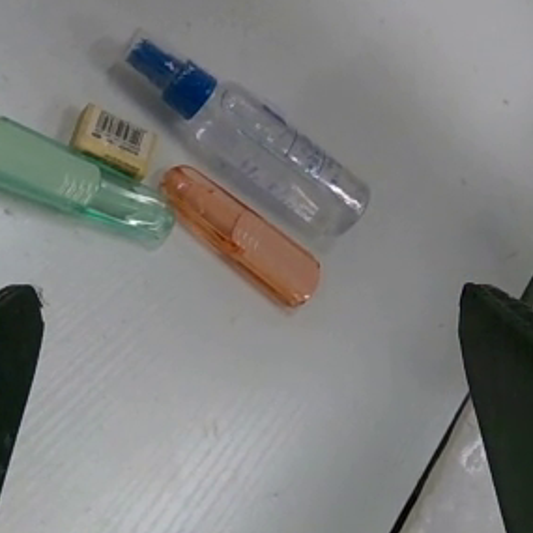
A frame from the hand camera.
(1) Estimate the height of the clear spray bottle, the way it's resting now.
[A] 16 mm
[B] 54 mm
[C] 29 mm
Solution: C
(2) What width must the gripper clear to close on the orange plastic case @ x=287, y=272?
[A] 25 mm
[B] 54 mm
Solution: A
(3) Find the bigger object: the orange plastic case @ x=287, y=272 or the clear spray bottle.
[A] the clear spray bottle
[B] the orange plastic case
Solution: A
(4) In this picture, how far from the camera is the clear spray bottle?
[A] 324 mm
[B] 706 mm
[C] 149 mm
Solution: A
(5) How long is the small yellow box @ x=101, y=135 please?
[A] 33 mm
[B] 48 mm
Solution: A
